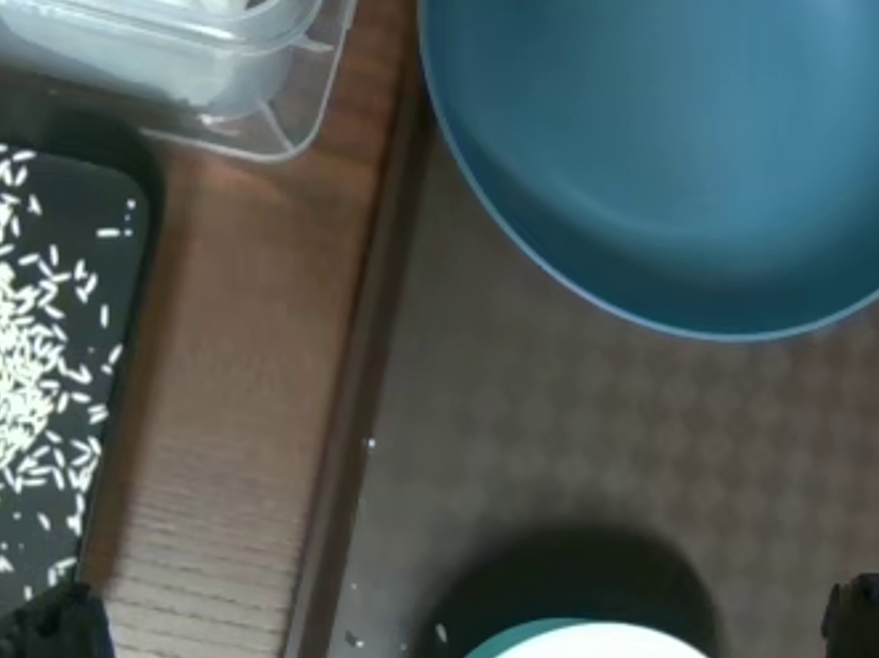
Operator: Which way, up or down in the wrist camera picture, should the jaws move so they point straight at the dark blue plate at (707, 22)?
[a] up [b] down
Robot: a
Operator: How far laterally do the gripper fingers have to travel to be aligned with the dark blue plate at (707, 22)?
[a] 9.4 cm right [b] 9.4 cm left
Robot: a
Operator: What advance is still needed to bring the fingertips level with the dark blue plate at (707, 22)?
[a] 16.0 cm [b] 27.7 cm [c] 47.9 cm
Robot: b
